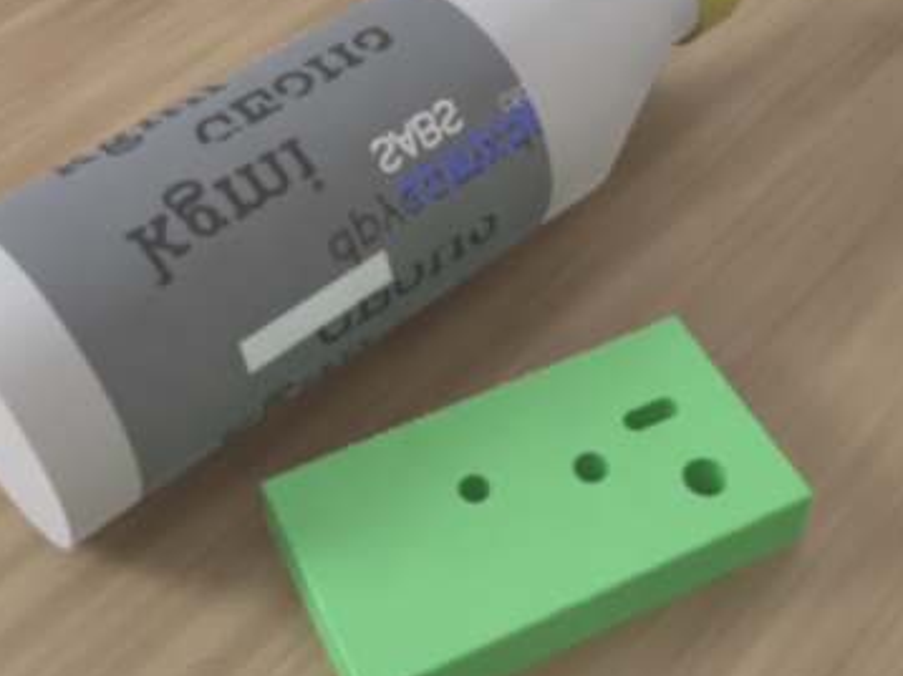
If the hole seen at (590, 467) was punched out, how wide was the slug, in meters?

approx. 0.007 m

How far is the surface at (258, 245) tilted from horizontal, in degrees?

approx. 43°

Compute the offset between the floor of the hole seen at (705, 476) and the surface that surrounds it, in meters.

approx. 0.011 m

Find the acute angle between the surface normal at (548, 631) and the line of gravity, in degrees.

approx. 89°

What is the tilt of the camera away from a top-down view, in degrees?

approx. 39°

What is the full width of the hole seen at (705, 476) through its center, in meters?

approx. 0.009 m

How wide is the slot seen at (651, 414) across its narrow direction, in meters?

approx. 0.005 m

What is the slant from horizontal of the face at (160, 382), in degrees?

approx. 64°

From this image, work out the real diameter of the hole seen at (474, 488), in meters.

approx. 0.006 m

